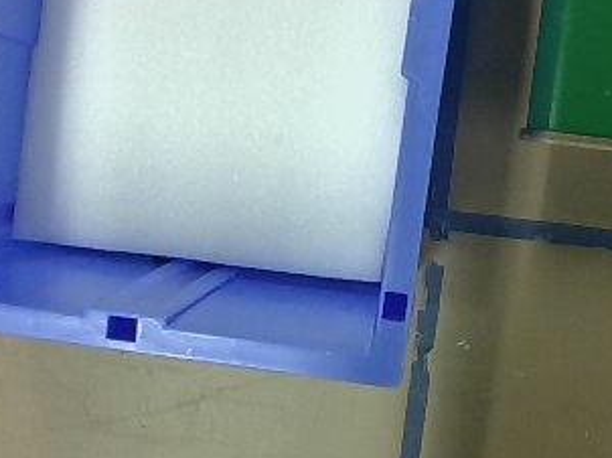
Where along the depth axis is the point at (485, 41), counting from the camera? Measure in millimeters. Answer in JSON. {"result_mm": 450}
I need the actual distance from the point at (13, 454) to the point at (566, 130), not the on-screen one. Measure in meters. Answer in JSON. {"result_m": 0.327}
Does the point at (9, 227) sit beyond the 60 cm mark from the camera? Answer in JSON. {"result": false}
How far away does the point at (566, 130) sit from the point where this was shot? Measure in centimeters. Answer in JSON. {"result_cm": 38.1}
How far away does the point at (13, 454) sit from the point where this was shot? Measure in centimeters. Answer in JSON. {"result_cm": 50.2}
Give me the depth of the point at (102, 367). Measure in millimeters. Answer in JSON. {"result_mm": 491}
